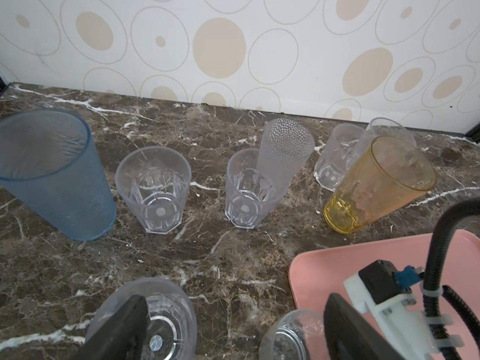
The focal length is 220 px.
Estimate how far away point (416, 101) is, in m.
0.563
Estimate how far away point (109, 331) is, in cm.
7.2
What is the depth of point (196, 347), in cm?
24.6
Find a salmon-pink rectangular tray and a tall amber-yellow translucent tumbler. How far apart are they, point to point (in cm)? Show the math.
Salmon-pink rectangular tray: at (475, 273), depth: about 36.3 cm
Tall amber-yellow translucent tumbler: at (370, 194), depth: about 28.1 cm
Offset across the image: about 25.7 cm
Depth offset = 36.3 - 28.1 = 8.2 cm
Distance = sqrt(offset across the image^2 + depth offset^2) = sqrt(25.7^2 + 8.2^2) = 27.0 cm
